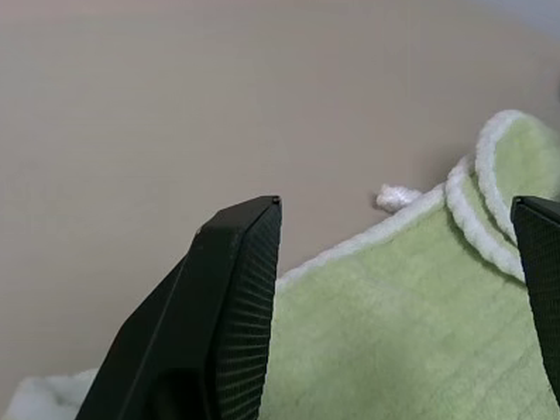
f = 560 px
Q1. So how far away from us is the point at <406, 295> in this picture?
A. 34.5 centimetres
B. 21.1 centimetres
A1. B.

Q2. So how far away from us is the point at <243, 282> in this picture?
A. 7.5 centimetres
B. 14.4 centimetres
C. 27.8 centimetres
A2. A.

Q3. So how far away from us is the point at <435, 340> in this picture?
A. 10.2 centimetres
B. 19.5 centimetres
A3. B.

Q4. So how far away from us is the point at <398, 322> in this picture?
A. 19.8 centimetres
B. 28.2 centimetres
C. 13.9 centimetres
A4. A.

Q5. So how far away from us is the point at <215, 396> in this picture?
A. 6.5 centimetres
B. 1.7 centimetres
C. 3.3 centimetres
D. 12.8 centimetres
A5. A.

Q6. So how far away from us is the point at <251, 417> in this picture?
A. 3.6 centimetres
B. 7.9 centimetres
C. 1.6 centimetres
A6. B.

